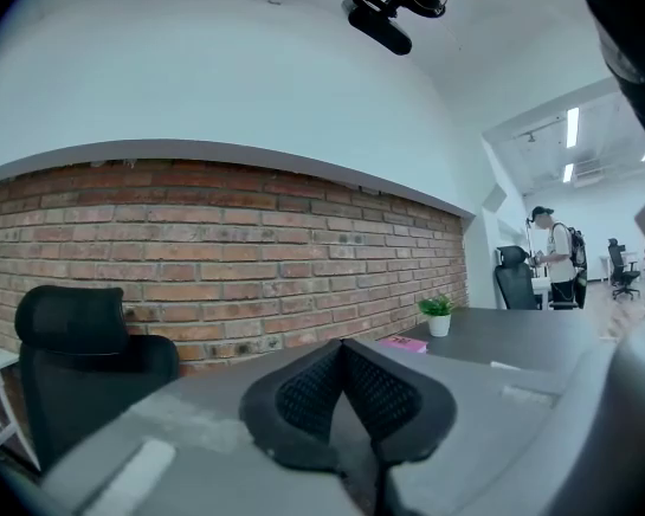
Looking at the spot at pixel (481, 136) and the spot at pixel (277, 117), what sits nearer the lens is the spot at pixel (277, 117).
Of the two, the spot at pixel (442, 301) and the spot at pixel (198, 367), the farther is the spot at pixel (442, 301).
The scene depth at the spot at pixel (246, 140) is 404 mm.
The spot at pixel (301, 81) lies at roughly 489 mm from the camera.
Looking through the camera, the spot at pixel (205, 359) is about 435 mm away.
The Euclidean distance from the spot at pixel (198, 367) to the spot at pixel (205, 359) measures 36 mm.
